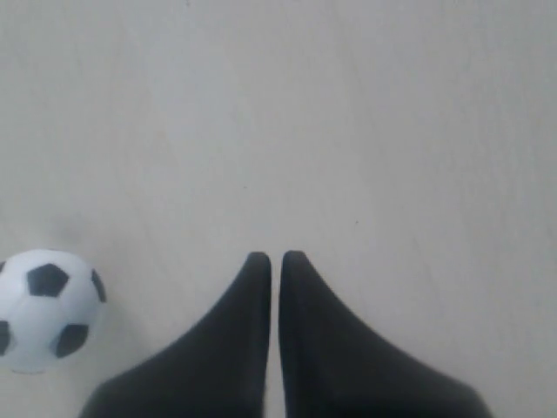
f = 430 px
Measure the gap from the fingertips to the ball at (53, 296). about 61 mm
